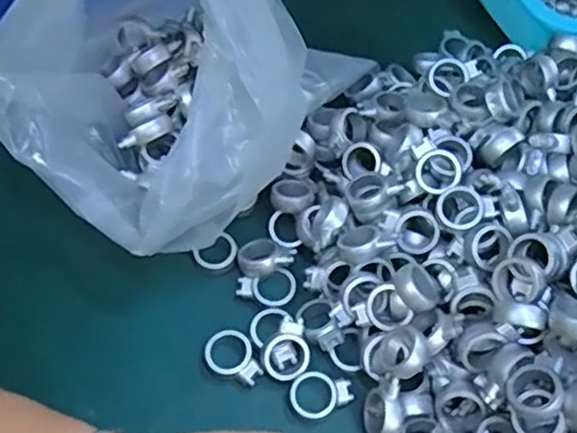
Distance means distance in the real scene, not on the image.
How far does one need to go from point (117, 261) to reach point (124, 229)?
0.045 meters

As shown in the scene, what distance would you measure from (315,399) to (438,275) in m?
0.096

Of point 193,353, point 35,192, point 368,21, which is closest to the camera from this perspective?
point 193,353

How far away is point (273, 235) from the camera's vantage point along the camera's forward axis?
0.402 metres

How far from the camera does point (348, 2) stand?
536mm

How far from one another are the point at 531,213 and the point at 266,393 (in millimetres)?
174

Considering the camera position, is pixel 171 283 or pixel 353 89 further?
pixel 353 89

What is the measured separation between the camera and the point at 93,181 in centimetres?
37.1

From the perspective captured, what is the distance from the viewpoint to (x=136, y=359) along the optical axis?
381 millimetres

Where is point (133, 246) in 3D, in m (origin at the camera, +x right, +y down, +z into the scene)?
(-0.082, 0.016, 0.357)

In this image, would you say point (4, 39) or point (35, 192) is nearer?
point (4, 39)

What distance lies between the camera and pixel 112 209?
0.369 m

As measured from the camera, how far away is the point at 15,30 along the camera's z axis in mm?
337

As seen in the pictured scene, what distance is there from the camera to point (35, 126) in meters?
0.356

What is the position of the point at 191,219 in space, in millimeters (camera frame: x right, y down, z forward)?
(-53, 2, 367)

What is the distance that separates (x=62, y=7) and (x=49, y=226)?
0.130 meters

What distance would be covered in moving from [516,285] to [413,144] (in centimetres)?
10.0

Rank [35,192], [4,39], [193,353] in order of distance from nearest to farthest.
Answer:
[4,39] → [193,353] → [35,192]

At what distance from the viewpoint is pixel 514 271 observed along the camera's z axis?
33.4 centimetres

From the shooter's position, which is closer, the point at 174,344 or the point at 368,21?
the point at 174,344

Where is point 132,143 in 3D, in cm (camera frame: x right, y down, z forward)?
(-9.2, -4.3, 39.7)

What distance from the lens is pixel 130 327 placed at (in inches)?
15.27

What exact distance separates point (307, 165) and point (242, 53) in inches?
4.52
